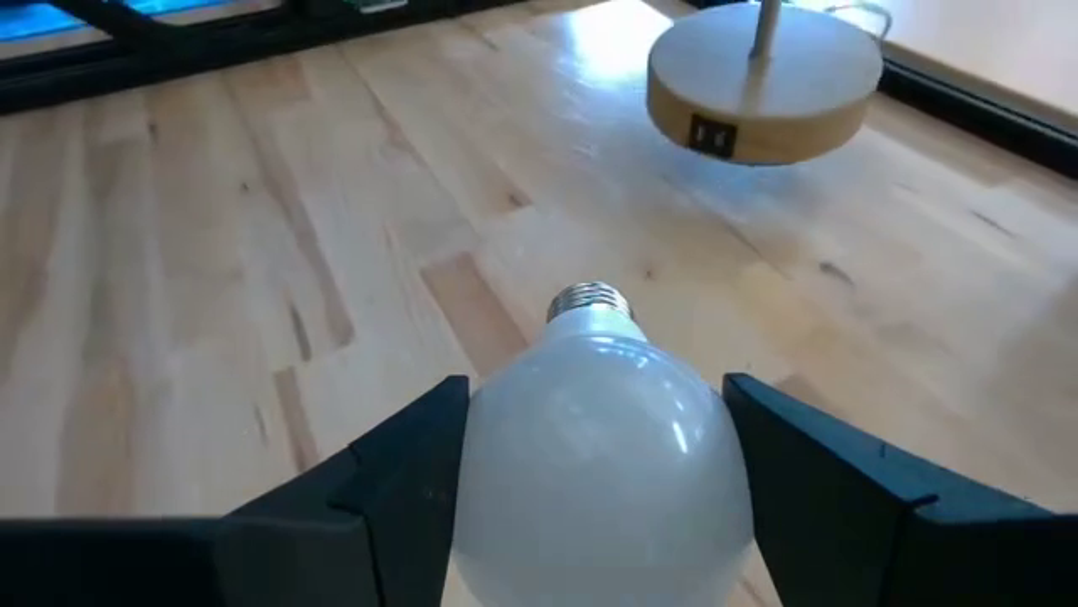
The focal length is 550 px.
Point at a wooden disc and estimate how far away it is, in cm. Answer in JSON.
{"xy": [765, 110], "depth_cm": 29.8}
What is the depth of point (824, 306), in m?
0.284
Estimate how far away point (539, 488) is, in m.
0.086
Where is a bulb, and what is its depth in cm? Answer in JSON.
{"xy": [603, 511], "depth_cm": 8.4}
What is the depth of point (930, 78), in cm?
42.5
